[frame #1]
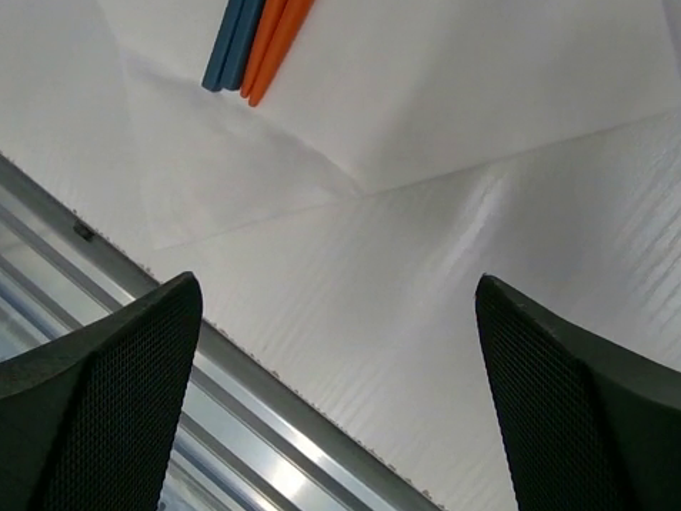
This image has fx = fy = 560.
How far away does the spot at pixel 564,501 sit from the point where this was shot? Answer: It's roughly 9.3 cm from the lens.
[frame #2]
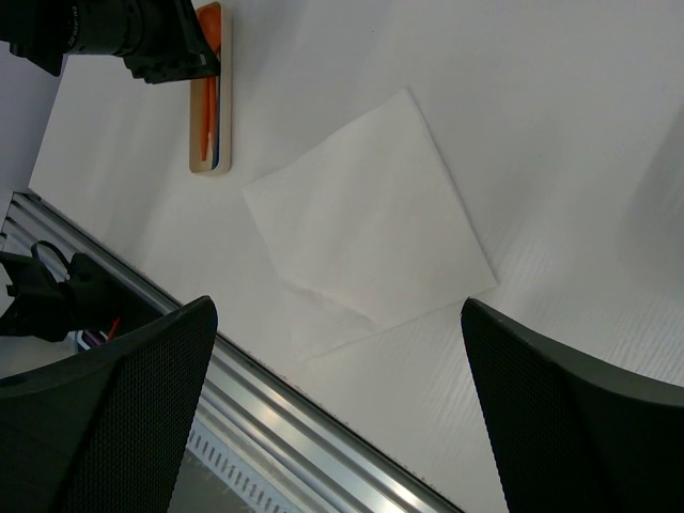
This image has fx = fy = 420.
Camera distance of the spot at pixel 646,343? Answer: 29.8 cm from the camera.
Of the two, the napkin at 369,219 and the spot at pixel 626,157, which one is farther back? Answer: The napkin at 369,219, it's more distant.
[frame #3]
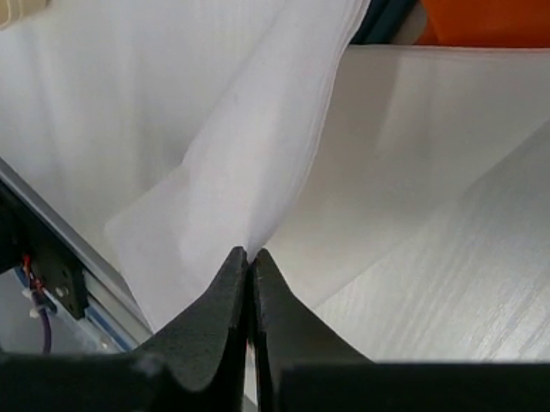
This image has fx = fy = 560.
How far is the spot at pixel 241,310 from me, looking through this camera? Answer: Its depth is about 10.0 cm.
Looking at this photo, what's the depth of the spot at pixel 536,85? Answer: 12.4 cm.
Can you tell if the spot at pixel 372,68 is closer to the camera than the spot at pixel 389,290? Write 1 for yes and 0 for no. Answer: 1
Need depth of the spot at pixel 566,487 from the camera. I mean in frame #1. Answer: 9.3 cm.
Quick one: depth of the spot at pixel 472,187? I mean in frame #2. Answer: Approximately 35.8 cm.
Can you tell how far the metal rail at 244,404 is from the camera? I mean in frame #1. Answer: Looks like 27.3 cm.
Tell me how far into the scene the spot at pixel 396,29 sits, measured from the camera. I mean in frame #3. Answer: Depth: 14.5 cm.
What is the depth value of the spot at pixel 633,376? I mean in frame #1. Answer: Depth: 8.5 cm.
